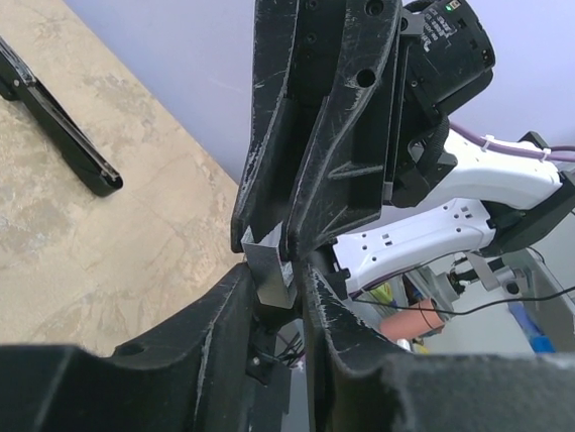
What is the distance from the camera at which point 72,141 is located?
42.3cm

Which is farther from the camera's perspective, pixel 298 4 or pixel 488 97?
pixel 488 97

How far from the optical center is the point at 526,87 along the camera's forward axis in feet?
2.059

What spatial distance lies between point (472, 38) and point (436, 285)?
4.344ft

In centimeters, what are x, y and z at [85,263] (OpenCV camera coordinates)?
(-19.8, 4.7, 38.9)

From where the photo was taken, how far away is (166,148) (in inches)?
23.95

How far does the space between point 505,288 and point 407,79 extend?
74.2 centimetres

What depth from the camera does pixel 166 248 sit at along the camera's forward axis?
49.4 centimetres

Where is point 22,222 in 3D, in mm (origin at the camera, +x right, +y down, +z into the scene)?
(-239, 6, 359)

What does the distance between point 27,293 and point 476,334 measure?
2.772 meters

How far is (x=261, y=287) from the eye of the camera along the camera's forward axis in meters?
0.142

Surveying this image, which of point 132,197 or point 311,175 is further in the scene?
point 132,197

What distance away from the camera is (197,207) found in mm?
594

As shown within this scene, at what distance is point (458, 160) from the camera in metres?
0.361

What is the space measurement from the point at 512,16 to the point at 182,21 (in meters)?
0.511

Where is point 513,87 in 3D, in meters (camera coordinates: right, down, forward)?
(0.373, -0.212, 0.629)

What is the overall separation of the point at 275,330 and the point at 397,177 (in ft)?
1.083

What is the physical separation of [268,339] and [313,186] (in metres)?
0.442

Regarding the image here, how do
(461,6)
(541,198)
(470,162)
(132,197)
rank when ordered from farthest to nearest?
1. (132,197)
2. (541,198)
3. (470,162)
4. (461,6)

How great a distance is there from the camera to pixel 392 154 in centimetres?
19.5

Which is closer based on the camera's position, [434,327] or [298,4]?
[298,4]

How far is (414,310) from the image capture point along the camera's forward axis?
0.850 meters

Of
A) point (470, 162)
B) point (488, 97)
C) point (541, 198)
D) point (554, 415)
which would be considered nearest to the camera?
point (554, 415)
